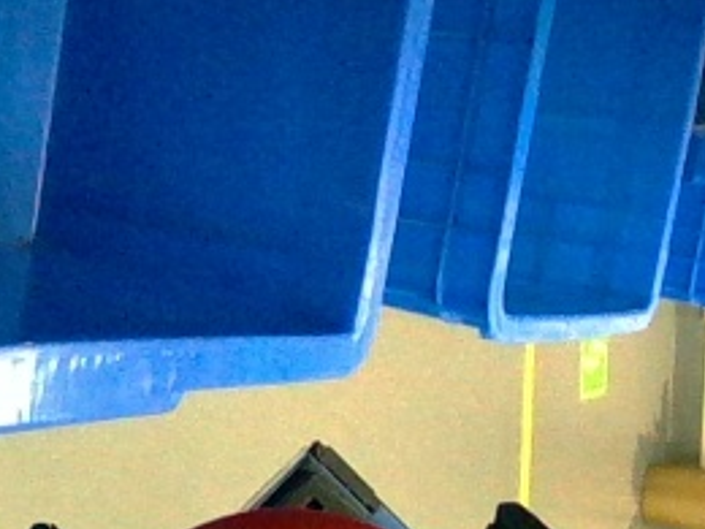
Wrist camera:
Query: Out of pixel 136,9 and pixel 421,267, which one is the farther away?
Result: pixel 421,267
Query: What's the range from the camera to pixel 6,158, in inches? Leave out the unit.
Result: 17.7
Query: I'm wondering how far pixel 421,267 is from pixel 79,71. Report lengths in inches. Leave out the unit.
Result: 7.6
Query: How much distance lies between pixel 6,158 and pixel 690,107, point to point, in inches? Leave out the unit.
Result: 20.6
